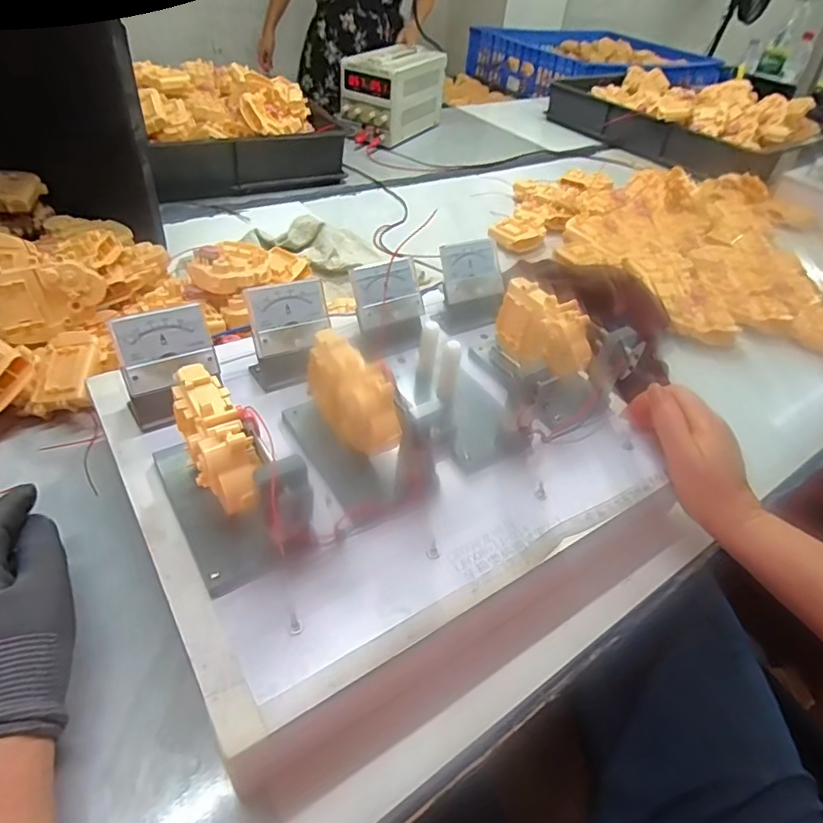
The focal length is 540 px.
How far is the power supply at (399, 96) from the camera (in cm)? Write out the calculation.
Opposite edges: (340, 96), (443, 96)
Real span ≈ 23.2 cm
Apparent span = 443 - 340 = 103 px
Distance from the camera = focal length * real span / apparent span = 540 * 23.2 / 103 = 121.6 cm
